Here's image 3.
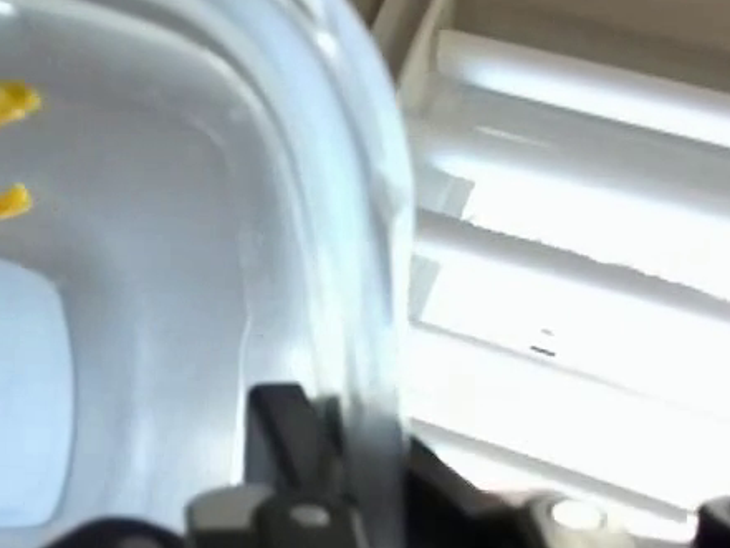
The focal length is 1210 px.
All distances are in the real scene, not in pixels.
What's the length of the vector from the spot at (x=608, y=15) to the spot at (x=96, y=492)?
0.794 m
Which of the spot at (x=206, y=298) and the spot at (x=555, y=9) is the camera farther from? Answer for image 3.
The spot at (x=555, y=9)
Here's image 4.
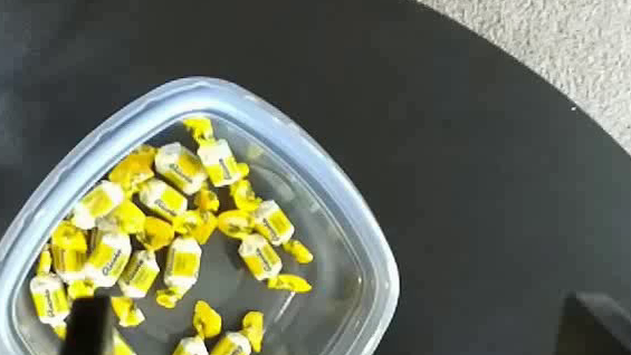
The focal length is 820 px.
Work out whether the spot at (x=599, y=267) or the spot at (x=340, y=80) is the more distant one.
The spot at (x=599, y=267)
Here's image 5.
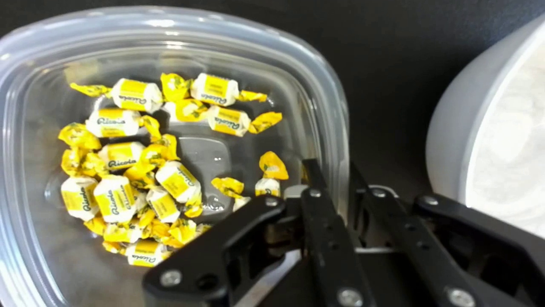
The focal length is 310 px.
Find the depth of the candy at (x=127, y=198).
0.177 m
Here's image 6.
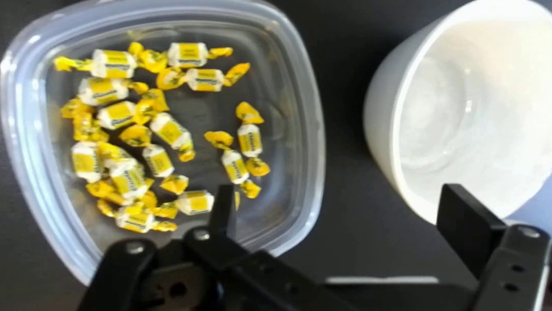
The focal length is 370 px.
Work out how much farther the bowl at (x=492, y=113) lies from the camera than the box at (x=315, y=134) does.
0.059 m
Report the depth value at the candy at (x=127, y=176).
0.237 m
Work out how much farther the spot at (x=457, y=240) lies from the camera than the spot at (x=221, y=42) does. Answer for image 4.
0.063 m
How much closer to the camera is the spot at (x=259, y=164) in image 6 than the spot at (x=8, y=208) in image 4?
0.111 m
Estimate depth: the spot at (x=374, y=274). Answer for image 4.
0.416 m
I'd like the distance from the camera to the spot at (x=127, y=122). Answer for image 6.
0.238 m
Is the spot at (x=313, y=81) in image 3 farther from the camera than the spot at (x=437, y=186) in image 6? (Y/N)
N
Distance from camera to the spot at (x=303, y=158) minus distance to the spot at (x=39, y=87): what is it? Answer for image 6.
0.074 m
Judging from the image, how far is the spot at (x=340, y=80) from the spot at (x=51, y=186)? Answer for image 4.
0.163 m
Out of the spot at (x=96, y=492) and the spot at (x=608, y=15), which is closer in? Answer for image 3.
The spot at (x=96, y=492)
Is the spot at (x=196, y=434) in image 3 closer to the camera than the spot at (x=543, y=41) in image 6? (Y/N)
Y
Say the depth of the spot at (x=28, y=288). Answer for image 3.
0.221 m
